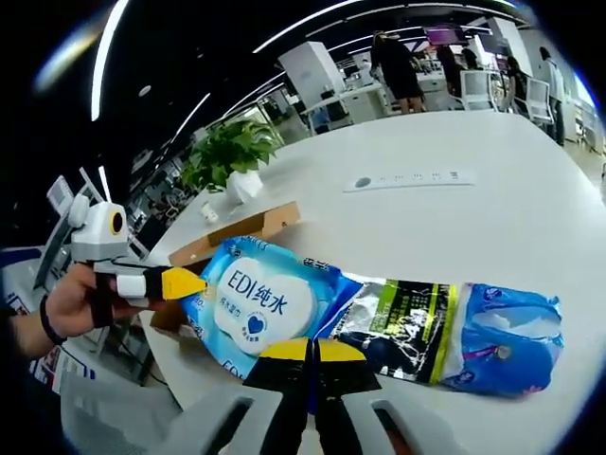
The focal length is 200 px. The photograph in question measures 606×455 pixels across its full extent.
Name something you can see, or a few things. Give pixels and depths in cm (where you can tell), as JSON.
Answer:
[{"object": "potted plant", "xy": [232, 156], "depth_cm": 58.0}, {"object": "dark-and-green pouch", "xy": [402, 318], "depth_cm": 20.6}, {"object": "blue packet", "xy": [502, 336]}]

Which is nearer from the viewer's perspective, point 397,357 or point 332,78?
point 397,357

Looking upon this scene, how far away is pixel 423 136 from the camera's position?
1.594ft

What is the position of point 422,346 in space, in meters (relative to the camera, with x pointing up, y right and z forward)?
(-0.111, 0.120, 0.172)

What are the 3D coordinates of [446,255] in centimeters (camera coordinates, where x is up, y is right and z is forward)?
(-1.6, 18.5, 23.0)

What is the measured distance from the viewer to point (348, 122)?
12.804 ft

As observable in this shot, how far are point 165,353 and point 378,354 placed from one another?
19.47 inches

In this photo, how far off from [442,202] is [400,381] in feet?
0.952

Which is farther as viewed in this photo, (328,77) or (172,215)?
(172,215)

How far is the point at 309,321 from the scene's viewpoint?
12.5 centimetres

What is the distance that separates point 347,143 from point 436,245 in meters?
0.588

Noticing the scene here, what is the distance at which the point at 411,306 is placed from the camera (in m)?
0.210

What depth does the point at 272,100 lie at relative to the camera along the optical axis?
4.650m

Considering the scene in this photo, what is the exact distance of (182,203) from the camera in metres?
4.766

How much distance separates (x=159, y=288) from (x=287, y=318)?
12.9cm

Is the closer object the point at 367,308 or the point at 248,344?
the point at 248,344

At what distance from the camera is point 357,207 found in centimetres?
39.3

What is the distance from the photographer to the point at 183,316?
14.98 inches
